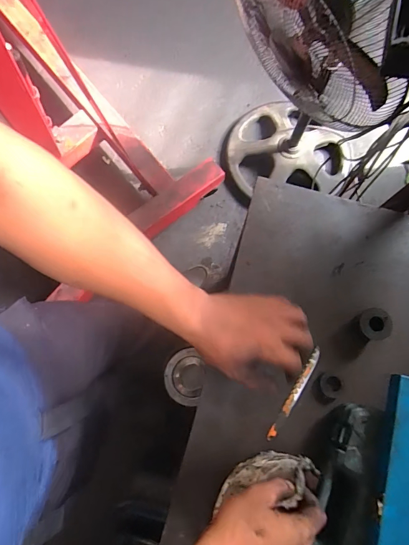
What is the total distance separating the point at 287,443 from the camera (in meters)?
0.523

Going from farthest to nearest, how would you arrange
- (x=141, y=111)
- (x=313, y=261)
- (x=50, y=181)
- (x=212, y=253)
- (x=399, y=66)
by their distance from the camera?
(x=141, y=111)
(x=212, y=253)
(x=313, y=261)
(x=399, y=66)
(x=50, y=181)

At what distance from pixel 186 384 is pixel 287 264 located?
2.264 feet

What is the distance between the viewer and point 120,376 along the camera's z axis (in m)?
1.328

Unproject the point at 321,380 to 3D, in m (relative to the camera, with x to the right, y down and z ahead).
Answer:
(0.175, 0.162, 0.542)

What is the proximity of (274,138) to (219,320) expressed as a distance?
1.199 metres

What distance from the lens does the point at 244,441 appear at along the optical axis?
1.729 feet

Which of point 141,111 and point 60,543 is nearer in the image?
point 60,543

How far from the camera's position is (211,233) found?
4.763ft

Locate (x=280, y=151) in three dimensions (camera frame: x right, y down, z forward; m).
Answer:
(0.299, -0.472, 1.415)

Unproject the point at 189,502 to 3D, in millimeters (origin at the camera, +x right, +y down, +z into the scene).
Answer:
(-20, 321, 503)

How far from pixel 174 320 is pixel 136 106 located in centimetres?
144.0

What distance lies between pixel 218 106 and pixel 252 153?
320 mm

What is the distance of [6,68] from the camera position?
2.193 ft

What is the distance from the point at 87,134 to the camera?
1.304 m

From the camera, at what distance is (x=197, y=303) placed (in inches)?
16.48

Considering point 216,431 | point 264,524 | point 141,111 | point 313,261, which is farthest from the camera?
point 141,111

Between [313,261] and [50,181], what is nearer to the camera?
[50,181]

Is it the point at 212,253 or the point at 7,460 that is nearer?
the point at 7,460

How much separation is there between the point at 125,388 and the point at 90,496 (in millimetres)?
378

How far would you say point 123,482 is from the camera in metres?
1.023

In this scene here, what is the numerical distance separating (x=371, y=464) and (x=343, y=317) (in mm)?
208

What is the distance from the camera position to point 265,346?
0.426 meters
